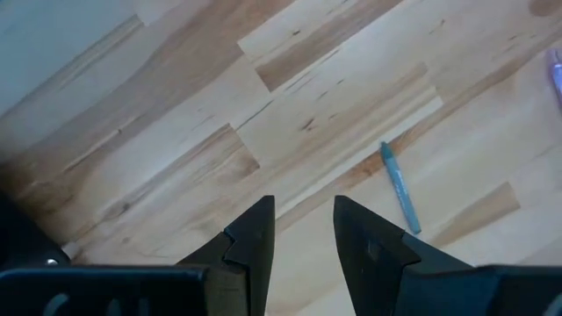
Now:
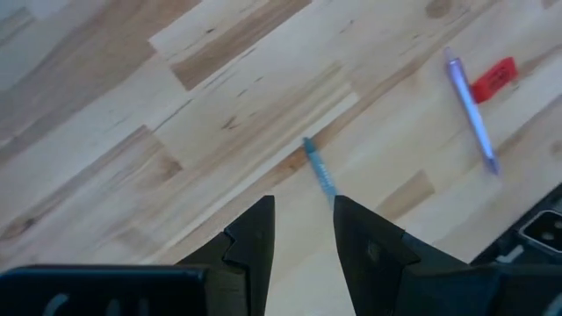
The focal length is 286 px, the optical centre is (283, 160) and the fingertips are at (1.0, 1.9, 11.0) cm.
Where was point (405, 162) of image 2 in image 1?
[488, 173]
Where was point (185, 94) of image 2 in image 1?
[268, 95]
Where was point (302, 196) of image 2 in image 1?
[375, 201]
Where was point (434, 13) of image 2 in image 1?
[539, 11]
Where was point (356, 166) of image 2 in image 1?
[434, 173]
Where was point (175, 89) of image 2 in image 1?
[258, 89]
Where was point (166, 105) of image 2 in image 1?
[249, 105]
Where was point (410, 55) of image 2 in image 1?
[506, 58]
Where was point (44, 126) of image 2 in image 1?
[142, 123]
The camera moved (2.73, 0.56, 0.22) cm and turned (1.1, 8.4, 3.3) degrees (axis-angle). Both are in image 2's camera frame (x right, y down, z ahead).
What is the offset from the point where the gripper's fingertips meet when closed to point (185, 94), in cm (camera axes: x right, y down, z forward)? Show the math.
In image 1: (268, 95)
Lens distortion: small
Without the rotation = (268, 95) rotated by (-1.1, -8.4, -3.3) degrees = (222, 102)
Disparity in x = 222 - 185 = 37 px
Pixels from centre = 222 - 283 = -61 px
Depth = (focal length · move right - pixels from centre · move ahead) / disparity = (286 · 2.73 - (-61) · 0.22) / 37 = (780.78 - (-13.42)) / 37 = 794.2 / 37 = 21.5 cm
Right of the camera = (x - centre x) · depth / focal length = (185 - 283) · 21.5 / 286 = -7.4 cm
Down from the camera = (y - centre y) · depth / focal length = (94 - 160) · 21.5 / 286 = -5.0 cm
From the fingertips = (right, down, depth) - fingertips = (-7.4, -5.0, 21.5) - (1.0, 1.9, 11.0) = (-8.4, -6.9, 10.5) cm
Between the fingers? no
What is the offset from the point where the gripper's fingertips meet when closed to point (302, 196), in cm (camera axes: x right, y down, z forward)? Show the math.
In image 1: (375, 201)
Lens distortion: small
Without the rotation = (375, 201) rotated by (-1.1, -8.4, -3.3) degrees = (333, 201)
Disparity in x = 333 - 302 = 31 px
Pixels from centre = 333 - 283 = 50 px
Depth = (focal length · move right - pixels from centre · move ahead) / disparity = (286 · 2.73 - 50 · 0.22) / 31 = (780.78 - 11) / 31 = 769.78 / 31 = 24.8 cm
Right of the camera = (x - centre x) · depth / focal length = (302 - 283) · 24.8 / 286 = 1.6 cm
Down from the camera = (y - centre y) · depth / focal length = (196 - 160) · 24.8 / 286 = 3.1 cm
From the fingertips = (right, down, depth) - fingertips = (1.6, 3.1, 24.8) - (1.0, 1.9, 11.0) = (0.6, 1.2, 13.8) cm
Between the fingers? no
